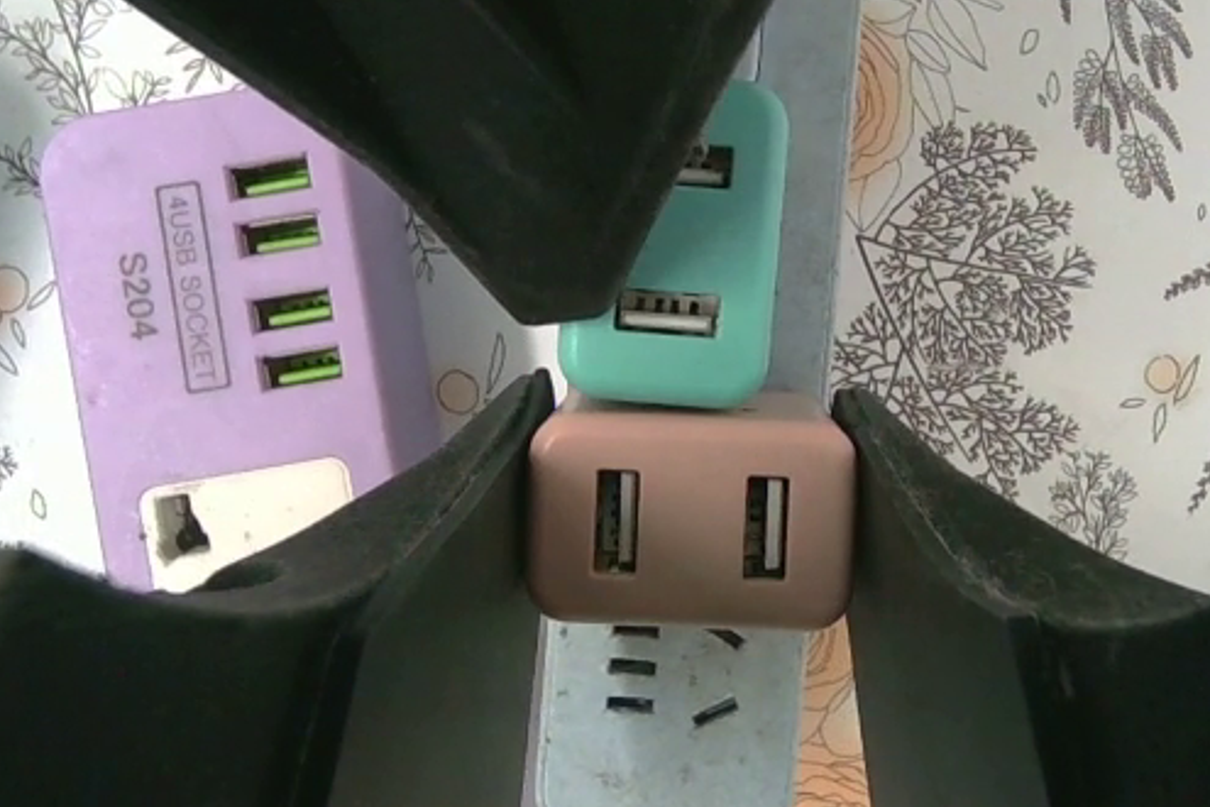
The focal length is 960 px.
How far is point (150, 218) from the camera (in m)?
0.154
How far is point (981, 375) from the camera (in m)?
0.191
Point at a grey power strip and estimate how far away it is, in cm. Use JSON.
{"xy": [624, 776], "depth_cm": 16.0}
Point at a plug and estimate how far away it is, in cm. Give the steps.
Pixel: (673, 517)
Edge pixels: (532, 506), (852, 513)
Apparent span = √((852 − 532)² + (513 − 506)²) = 320 px
Real span ≈ 3.8 cm
Distance = focal length × real span / apparent span = 960 × 3.8 / 320 = 11.4 cm
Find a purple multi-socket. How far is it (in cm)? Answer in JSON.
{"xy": [228, 255], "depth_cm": 15.5}
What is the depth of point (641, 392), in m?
0.116
